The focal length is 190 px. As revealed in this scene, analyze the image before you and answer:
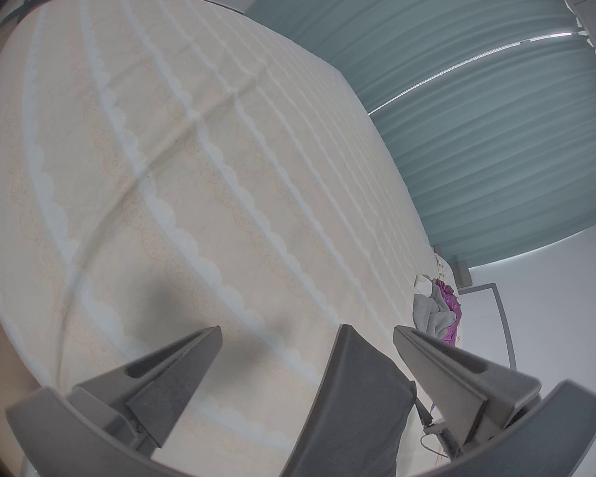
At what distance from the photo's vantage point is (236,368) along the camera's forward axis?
0.421 ft

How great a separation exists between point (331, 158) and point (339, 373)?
0.36 metres

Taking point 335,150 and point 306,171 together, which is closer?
point 306,171

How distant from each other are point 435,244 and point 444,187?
581mm

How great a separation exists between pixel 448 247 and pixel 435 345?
1.99m

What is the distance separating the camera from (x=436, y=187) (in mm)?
1278

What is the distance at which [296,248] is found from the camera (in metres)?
0.22

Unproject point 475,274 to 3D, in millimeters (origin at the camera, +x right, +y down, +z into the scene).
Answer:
(1685, 340, 1326)

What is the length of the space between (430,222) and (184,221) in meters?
1.84

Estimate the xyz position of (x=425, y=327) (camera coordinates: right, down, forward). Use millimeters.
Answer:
(373, 264, 448)

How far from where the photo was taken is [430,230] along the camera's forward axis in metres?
1.49

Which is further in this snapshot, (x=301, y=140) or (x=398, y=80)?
(x=398, y=80)

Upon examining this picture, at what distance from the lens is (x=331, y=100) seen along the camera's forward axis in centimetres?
52.4

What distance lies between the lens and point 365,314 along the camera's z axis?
11.18 inches

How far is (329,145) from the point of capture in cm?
37.4

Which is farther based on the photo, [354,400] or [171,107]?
[354,400]

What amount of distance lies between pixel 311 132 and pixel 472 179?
5.087ft

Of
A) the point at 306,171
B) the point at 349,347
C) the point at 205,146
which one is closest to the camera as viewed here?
the point at 205,146

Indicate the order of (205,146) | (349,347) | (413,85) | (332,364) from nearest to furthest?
(205,146) → (332,364) → (349,347) → (413,85)

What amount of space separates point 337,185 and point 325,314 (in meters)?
0.23

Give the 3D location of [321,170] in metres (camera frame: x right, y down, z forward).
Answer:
(0.041, -0.119, 0.315)

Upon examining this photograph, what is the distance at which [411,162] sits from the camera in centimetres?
128.7

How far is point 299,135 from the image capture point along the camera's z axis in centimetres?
29.7
